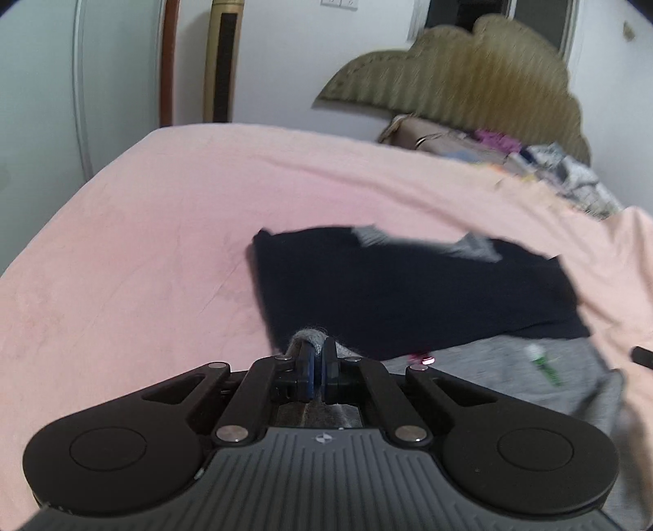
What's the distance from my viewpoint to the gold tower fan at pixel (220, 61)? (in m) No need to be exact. about 1.00 m
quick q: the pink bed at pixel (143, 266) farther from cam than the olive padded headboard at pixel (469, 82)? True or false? false
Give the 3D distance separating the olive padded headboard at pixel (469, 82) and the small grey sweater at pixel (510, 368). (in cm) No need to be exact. about 165 cm
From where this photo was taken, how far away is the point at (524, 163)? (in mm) about 1130 mm
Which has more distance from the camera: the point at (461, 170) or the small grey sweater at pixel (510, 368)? the point at (461, 170)
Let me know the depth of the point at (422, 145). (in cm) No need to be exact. about 112 cm
